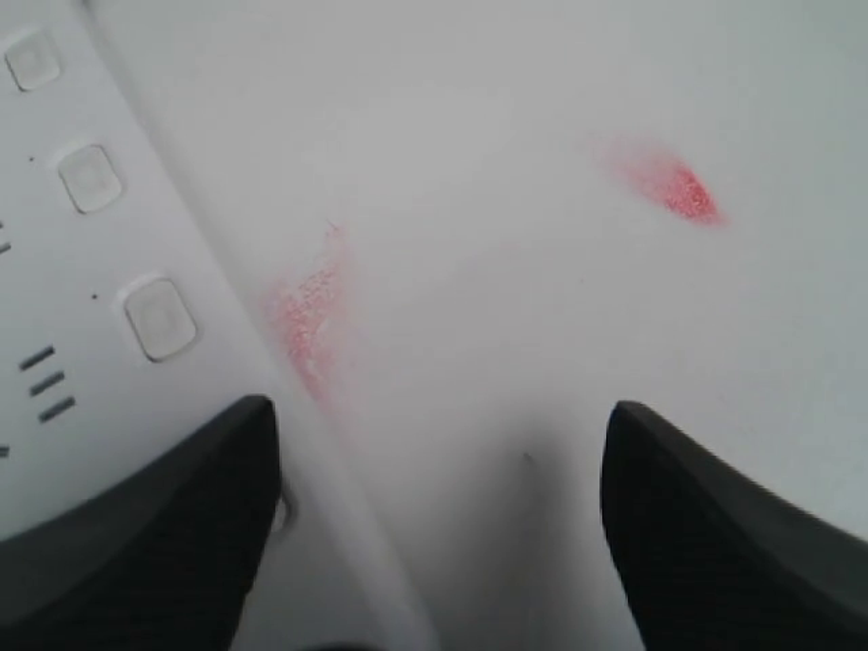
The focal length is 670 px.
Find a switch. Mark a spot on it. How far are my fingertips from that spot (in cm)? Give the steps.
Where the fingertips would meet: pixel (441, 487), depth ≈ 12.0 cm
Switch: pixel (164, 326), depth ≈ 13.4 cm
Forward = object depth − fingertip depth = 13.4 − 12.0 = 1.4 cm
Right of the fingertips ≈ -5.5 cm
Down from the fingertips ≈ -2.8 cm
Total distance = √(forward² + right² + down²) = √(1.4² + (-5.5)² + (-2.8)²) = 6.3 cm
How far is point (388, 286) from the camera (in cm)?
16.3
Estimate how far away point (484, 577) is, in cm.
13.9
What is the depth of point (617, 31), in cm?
18.1
